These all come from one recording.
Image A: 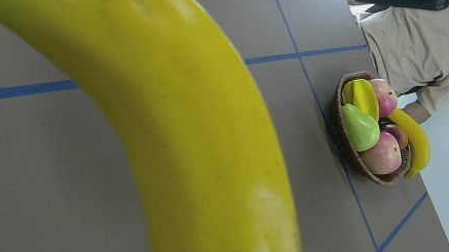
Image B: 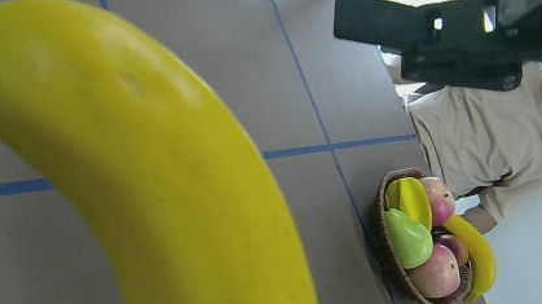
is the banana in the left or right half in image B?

left

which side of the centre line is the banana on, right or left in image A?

left

